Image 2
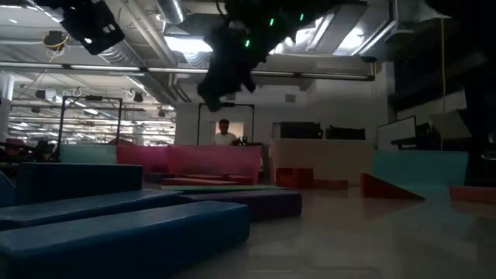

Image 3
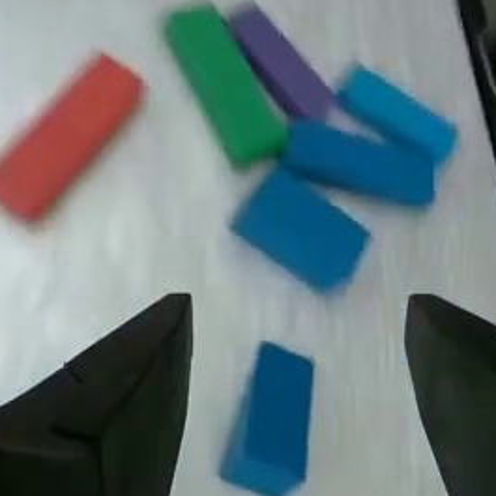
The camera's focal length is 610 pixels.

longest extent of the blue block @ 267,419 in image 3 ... 0.063 metres
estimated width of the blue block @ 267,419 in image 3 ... 0.032 metres
